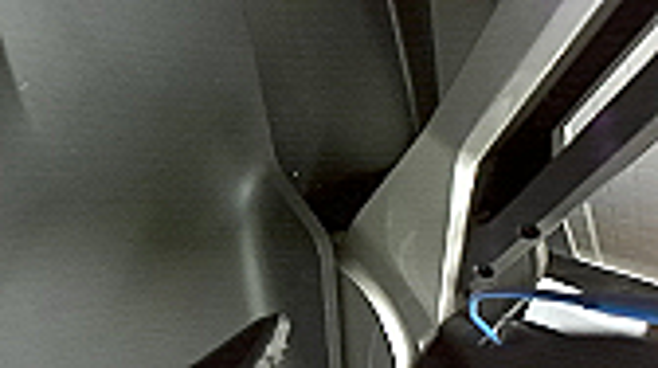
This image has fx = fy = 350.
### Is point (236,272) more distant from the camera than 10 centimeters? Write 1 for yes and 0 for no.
1

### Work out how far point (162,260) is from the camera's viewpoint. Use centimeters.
19.9 centimeters

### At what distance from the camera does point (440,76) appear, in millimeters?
341 millimeters

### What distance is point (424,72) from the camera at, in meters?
0.345 meters

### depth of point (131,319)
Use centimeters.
19.1 centimeters

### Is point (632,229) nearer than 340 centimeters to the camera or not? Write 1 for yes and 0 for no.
1

